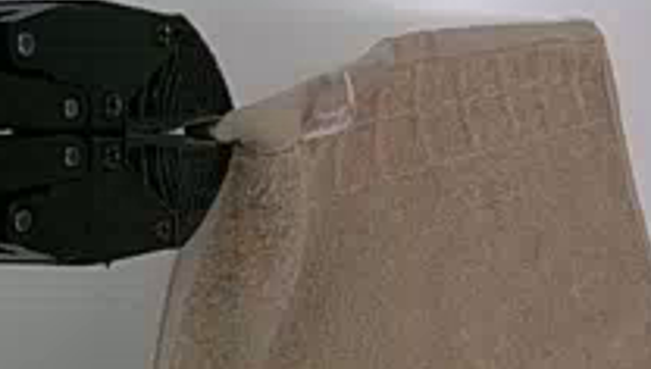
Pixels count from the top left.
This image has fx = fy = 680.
Query: Depth estimate for pixel (320,89), please. Measure in metres. Answer in JSON.
Result: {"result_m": 0.319}
Query: Of pixel (633,67) and pixel (455,79), which is a longer way from the camera? Answer in JSON.
Result: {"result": "pixel (633,67)"}
Query: What's the depth of pixel (452,226) in this frame? Measure in metres. Answer in JSON.
Result: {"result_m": 0.345}
Query: Guess how far pixel (549,204) is from the lens. Measure in metres. Answer in JSON.
Result: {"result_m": 0.376}
Query: Tell me the distance from the camera to pixel (433,98). Measure in metres. Answer in JSON.
Result: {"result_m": 0.347}
Query: what depth is pixel (442,120) at
Measure in metres. Answer in JSON.
Result: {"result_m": 0.349}
